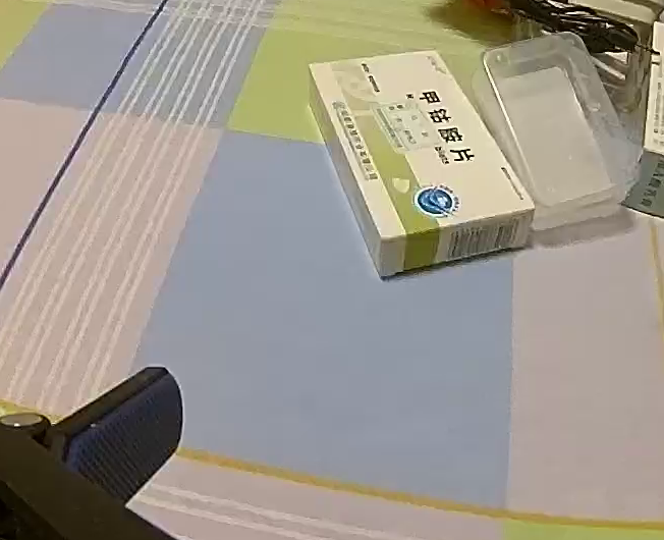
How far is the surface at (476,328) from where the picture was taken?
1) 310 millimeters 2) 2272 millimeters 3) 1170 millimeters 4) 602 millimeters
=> 1)
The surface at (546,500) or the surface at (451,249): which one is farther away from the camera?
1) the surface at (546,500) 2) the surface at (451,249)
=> 2)
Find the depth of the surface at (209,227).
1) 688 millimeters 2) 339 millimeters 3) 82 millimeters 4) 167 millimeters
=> 2)
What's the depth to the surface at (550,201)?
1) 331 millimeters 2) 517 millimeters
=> 1)
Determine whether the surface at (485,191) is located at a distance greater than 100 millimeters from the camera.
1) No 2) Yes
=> 2)
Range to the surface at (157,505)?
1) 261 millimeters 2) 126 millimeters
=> 1)
